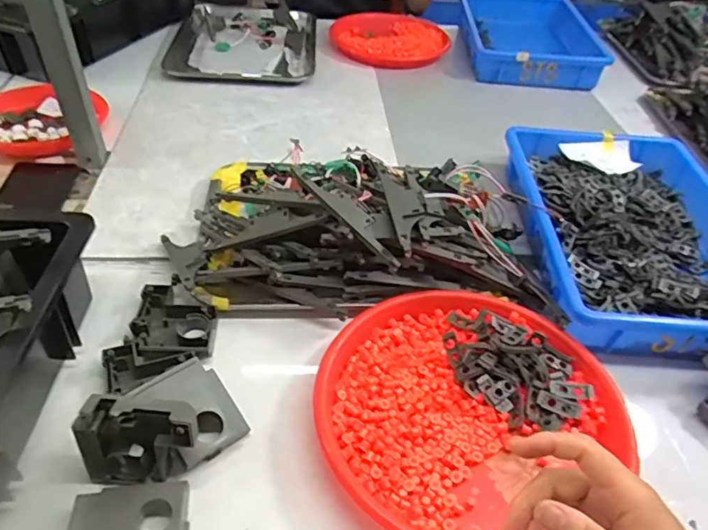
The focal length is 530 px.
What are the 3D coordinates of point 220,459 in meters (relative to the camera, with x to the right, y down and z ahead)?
(-0.106, 0.155, 0.415)

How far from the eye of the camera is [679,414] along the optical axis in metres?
0.487

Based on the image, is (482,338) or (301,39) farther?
(301,39)

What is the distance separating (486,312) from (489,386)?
8.8cm

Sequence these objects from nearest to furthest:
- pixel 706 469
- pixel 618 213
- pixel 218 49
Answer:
pixel 706 469 → pixel 618 213 → pixel 218 49

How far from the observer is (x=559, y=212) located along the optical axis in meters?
0.646

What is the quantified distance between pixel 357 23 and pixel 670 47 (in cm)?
64.6

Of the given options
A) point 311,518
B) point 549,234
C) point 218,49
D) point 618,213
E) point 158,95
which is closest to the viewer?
point 311,518

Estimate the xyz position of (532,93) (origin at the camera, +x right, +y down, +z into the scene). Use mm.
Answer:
(336, -322, 1017)

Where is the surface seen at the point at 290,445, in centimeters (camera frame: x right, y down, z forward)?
(-5.2, 14.8, 42.8)

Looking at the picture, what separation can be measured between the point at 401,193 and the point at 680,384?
33.0 cm

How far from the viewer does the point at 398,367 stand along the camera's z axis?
477 mm

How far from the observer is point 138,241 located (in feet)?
1.992

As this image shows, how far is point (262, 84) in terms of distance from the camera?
0.943 metres

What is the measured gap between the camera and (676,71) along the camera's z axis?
3.593ft

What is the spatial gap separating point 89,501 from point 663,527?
1.183 ft

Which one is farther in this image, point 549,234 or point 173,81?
point 173,81

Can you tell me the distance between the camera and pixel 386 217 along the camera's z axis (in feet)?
1.747

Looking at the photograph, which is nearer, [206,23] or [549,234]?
[549,234]

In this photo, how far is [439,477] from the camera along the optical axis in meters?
0.407

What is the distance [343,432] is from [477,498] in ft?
0.375

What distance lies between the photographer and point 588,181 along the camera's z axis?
27.81 inches

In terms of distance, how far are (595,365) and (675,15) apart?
98.5 cm
